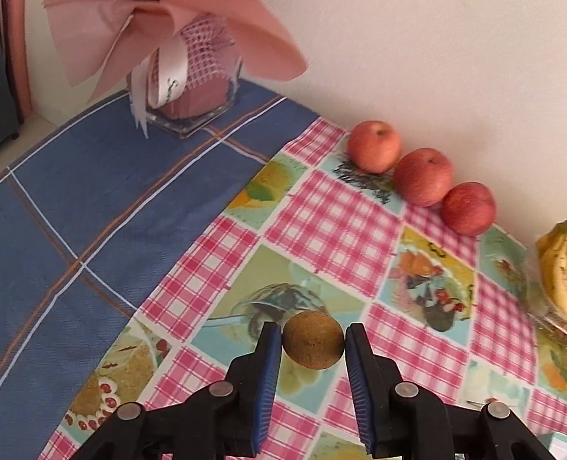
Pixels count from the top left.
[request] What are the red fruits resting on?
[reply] the patterned tablecloth
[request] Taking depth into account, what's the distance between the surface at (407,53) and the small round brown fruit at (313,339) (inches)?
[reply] Best guess: 15.6 inches.
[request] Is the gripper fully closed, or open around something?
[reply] open around a round fruit
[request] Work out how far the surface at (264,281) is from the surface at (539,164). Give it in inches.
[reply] Best guess: 16.3 inches.
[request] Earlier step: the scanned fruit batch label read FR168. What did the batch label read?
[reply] FR168
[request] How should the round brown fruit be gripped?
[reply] gently, to avoid bruising
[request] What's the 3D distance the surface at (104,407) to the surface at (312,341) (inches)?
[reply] They're about 7.0 inches apart.
